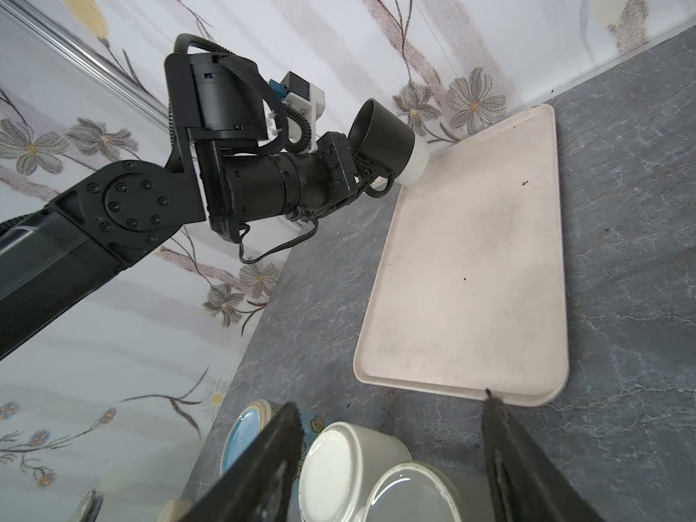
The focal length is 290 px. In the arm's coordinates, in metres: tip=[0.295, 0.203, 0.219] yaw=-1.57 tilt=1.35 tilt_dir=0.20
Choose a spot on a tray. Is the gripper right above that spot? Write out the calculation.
Tray: pixel (466, 271)
Spot straight below the gripper: (590, 501)
Gap right in the image ≈ -0.041 m
Gap up in the image ≈ 0.216 m
Image right, in the arm's axes = (cos(yaw), sin(yaw)) = (cos(-1.57), sin(-1.57)) = (0.001, -1.000)
Image up, in the arm's axes = (-sin(yaw), cos(yaw)) = (1.000, 0.001)
Move = gap right · image right + gap up · image up = -0.041 · (0.001, -1.000) + 0.216 · (1.000, 0.001) = (0.216, 0.041) m
Goal = tip + move = (0.295, 0.203) + (0.216, 0.041) = (0.511, 0.244) m
Length of the move = √(0.216² + 0.041²) = 0.220 m
Lined up (within 0.02 m)? 0.220 ≥ 0.02, so no
